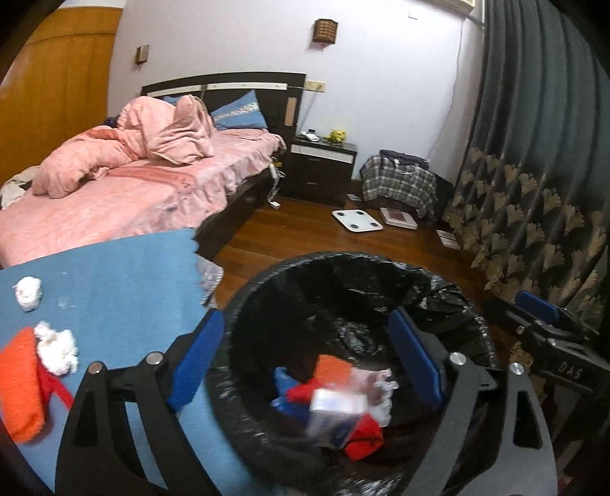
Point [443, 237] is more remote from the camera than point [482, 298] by 610 millimeters.
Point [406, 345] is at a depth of 90 millimeters.
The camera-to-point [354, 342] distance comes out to 375 millimeters.
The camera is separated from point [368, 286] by 367 millimeters.
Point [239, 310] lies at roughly 244 millimeters from the camera.
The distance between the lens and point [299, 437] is 147 millimeters.
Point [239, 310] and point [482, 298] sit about 1406 millimeters from each other.
